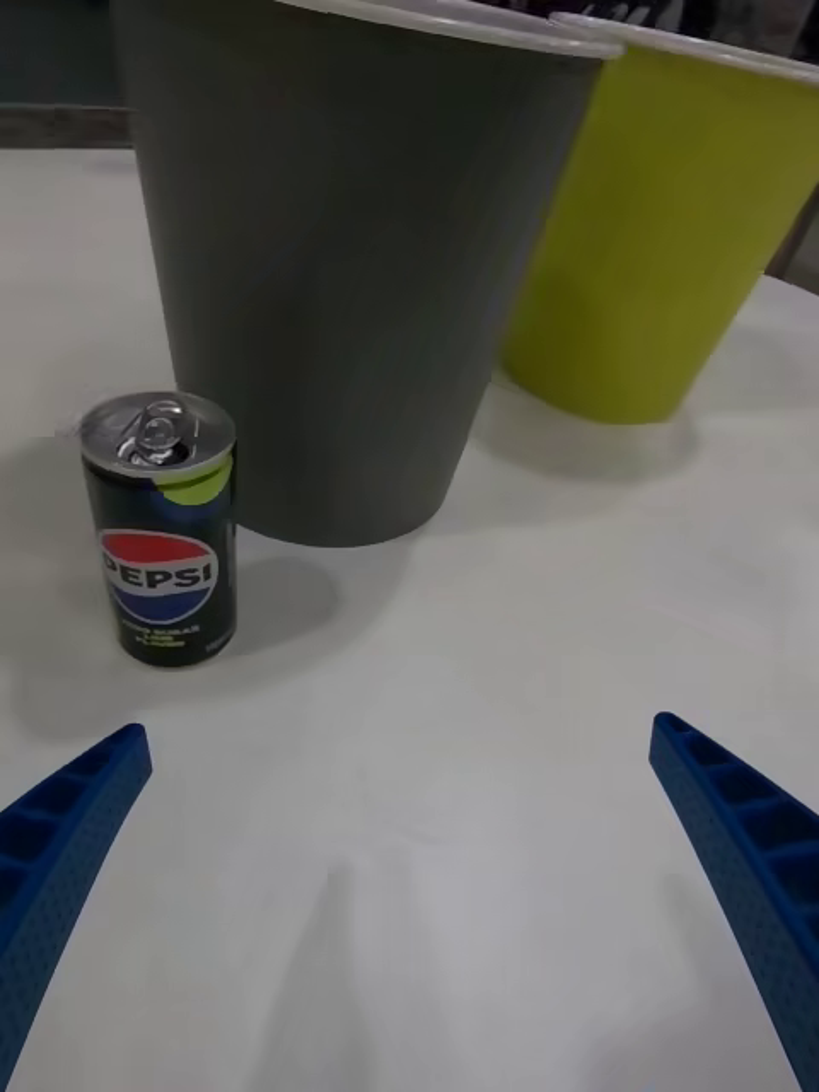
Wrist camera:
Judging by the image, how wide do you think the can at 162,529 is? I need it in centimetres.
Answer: About 4.9cm, judging by the image.
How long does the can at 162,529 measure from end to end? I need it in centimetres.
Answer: It's 11.1cm long.
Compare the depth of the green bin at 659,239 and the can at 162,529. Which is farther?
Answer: The green bin is more distant.
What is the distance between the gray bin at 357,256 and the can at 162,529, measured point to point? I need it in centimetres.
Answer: Around 12.1cm.
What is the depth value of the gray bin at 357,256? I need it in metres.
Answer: Its depth is about 0.244m.
